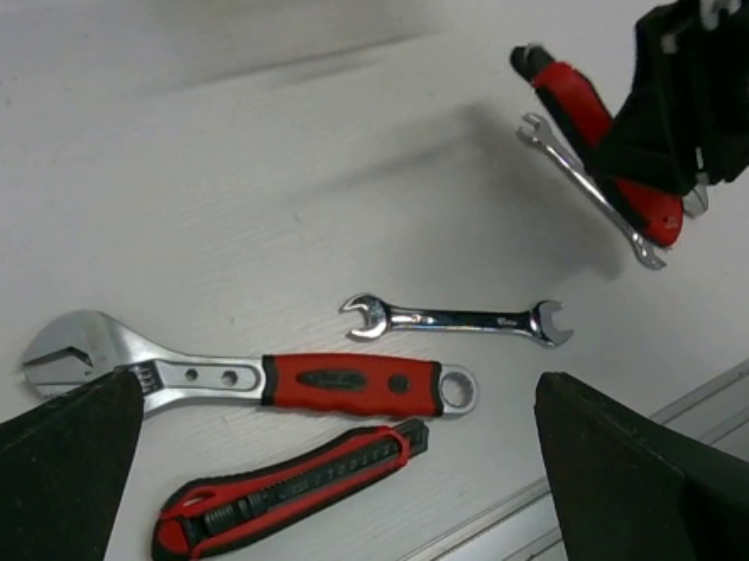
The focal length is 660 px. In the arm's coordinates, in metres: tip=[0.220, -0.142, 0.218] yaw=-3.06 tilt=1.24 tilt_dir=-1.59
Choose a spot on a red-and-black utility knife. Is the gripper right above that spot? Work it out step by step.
Red-and-black utility knife: at (213, 516)
Spot straight below the gripper: (238, 474)
Offset right in the image ~ -0.012 m
Offset up in the image ~ -0.020 m
Image right, in the arm's axes = (cos(yaw), sin(yaw)) = (cos(-3.06), sin(-3.06)) = (-0.997, -0.082)
Image up, in the arm's axes = (-sin(yaw), cos(yaw)) = (0.082, -0.997)
Move = offset right * image right + offset up * image up = -0.012 * (-0.997, -0.082) + (-0.020) * (0.082, -0.997) = (0.010, 0.021) m
Goal = tip + move = (0.220, -0.142) + (0.010, 0.021) = (0.230, -0.121) m
Distance to move = sqrt(0.010**2 + 0.021**2) = 0.023 m
Lined up (within 0.02 m)? 0.023 >= 0.02, so no
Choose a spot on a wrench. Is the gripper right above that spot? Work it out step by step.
Wrench: at (382, 316)
Spot straight below the gripper: (238, 474)
Offset right in the image ~ 0.082 m
Offset up in the image ~ 0.097 m
Image right, in the arm's axes = (cos(yaw), sin(yaw)) = (cos(-3.06), sin(-3.06)) = (-0.997, -0.082)
Image up, in the arm's axes = (-sin(yaw), cos(yaw)) = (0.082, -0.997)
Move = offset right * image right + offset up * image up = 0.082 * (-0.997, -0.082) + 0.097 * (0.082, -0.997) = (-0.074, -0.103) m
Goal = tip + move = (0.220, -0.142) + (-0.074, -0.103) = (0.146, -0.245) m
Distance to move = sqrt((-0.074)**2 + (-0.103)**2) = 0.127 m
Lined up (within 0.02 m)? 0.127 >= 0.02, so no
